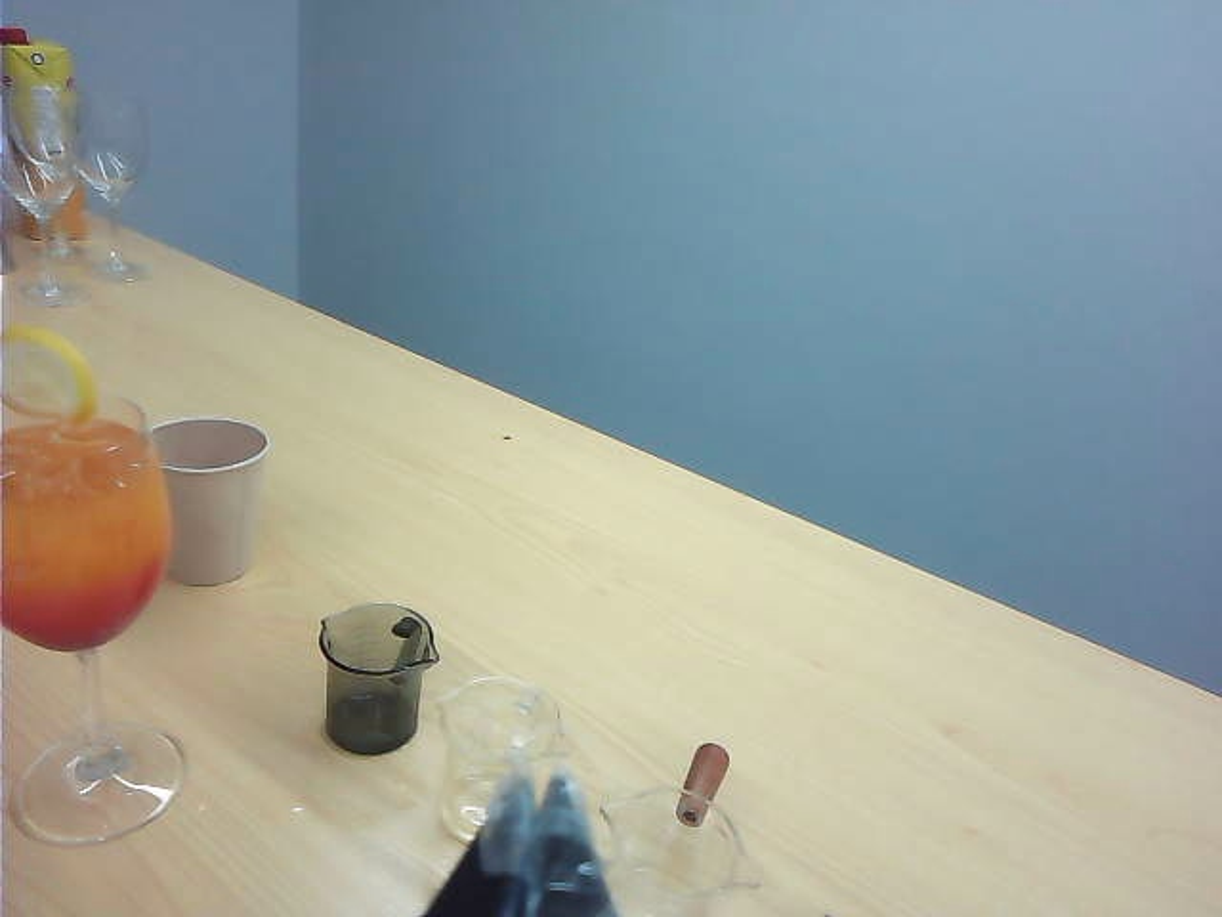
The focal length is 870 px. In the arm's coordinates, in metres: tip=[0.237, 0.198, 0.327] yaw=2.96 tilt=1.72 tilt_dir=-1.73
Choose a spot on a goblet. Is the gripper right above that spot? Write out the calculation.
Goblet: pixel (77, 537)
Going straight down, the gripper lands: below the image
Offset right in the image ≈ -0.185 m
Offset up in the image ≈ 0.221 m
Image right, in the arm's axes = (cos(yaw), sin(yaw)) = (cos(2.96), sin(2.96)) = (-0.984, 0.181)
Image up, in the arm's axes = (-sin(yaw), cos(yaw)) = (-0.181, -0.984)
Move = offset right × image right + offset up × image up = -0.185 × (-0.984, 0.181) + 0.221 × (-0.181, -0.984) = (0.142, -0.251) m
New position = tip + move = (0.237, 0.198) + (0.142, -0.251) = (0.379, -0.053) m
Length of the move = √(0.142² + (-0.251)²) = 0.288 m
Lined up (within 0.02 m)? 0.288 ≥ 0.02, so no
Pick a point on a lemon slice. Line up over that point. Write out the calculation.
Lemon slice: pixel (42, 373)
Going straight down, the gripper lands: below the image
Offset right in the image ≈ -0.221 m
Offset up in the image ≈ 0.264 m
Image right, in the arm's axes = (cos(yaw), sin(yaw)) = (cos(2.96), sin(2.96)) = (-0.984, 0.181)
Image up, in the arm's axes = (-sin(yaw), cos(yaw)) = (-0.181, -0.984)
Move = offset right × image right + offset up × image up = -0.221 × (-0.984, 0.181) + 0.264 × (-0.181, -0.984) = (0.170, -0.300) m
New position = tip + move = (0.237, 0.198) + (0.170, -0.300) = (0.407, -0.102) m
Length of the move = √(0.170² + (-0.300)²) = 0.345 m
Lined up to begin with (within 0.02 m)? 0.345 ≥ 0.02, so no
